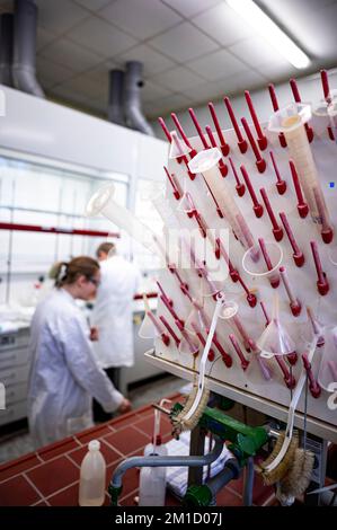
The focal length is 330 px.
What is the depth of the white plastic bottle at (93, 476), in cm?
100.3
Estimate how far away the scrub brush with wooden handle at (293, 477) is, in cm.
67.0
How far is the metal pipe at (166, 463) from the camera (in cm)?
74.5
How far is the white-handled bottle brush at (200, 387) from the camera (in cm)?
76.8
